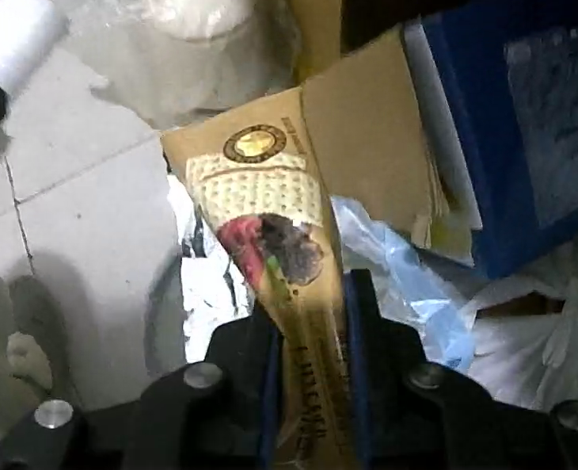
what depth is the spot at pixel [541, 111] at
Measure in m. 0.279 m
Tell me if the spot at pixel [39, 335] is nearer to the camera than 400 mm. No
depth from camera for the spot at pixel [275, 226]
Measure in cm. 11.6 cm
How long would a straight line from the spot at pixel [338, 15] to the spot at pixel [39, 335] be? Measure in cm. 56.9 cm
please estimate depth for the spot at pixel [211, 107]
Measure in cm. 70.2 cm
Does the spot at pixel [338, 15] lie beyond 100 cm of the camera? No
